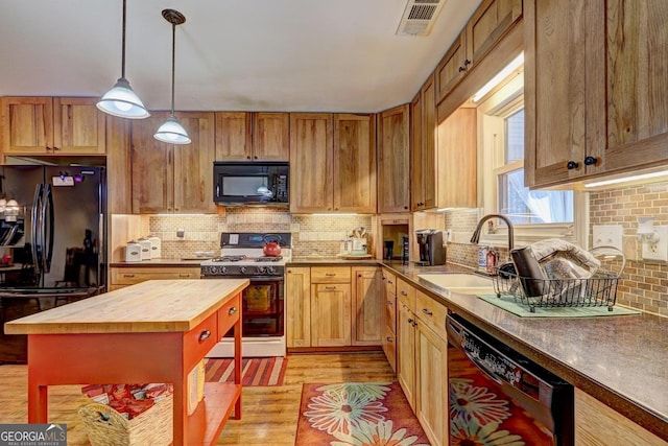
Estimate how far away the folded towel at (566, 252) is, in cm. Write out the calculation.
Endpoints: (529, 247), (600, 262)
Actual size ≈ 26.3 cm
Apparent size = √((600 − 529)² + (262 − 247)²) = 73 px
Focal length ≈ 340 px
Depth = focal length × actual size / apparent size = 340 × 26.3 / 73 = 122.5 cm
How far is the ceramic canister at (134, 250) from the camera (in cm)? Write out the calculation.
Endpoints: (133, 241), (133, 262)
Actual size ≈ 20.6 cm
Apparent size = 262 − 241 = 21 px
Depth = focal length × actual size / apparent size = 340 × 20.6 / 21 = 333.5 cm
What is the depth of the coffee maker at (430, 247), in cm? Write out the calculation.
Endpoints: (431, 229), (431, 266)
Actual size ≈ 30.9 cm
Apparent size = 266 − 229 = 37 px
Depth = focal length × actual size / apparent size = 340 × 30.9 / 37 = 283.9 cm
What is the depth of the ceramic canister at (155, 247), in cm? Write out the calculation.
Endpoints: (154, 236), (156, 259)
Actual size ≈ 24.2 cm
Apparent size = √((156 − 154)² + (259 − 236)²) = 23 px
Depth = focal length × actual size / apparent size = 340 × 24.2 / 23 = 357.7 cm
